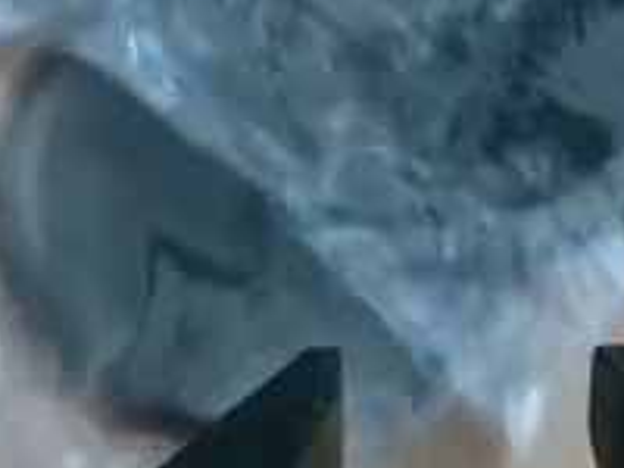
For this image, determine the depth of the surface at (478, 453). Report lengths in cm. Spell it out.
Answer:
Fourteen centimetres
From where this photo was taken, how far away is the surface at (17, 379) (cm)? Spell it out.
Answer:
Thirteen centimetres
Please give distance of the surface at (522, 329) from the surface at (357, 241). Report lengths in cm. Spell it out.
Answer:
Three centimetres
From this vantage point, how far off is the surface at (457, 101) (cm)? Spell it out.
Answer:
Fifteen centimetres
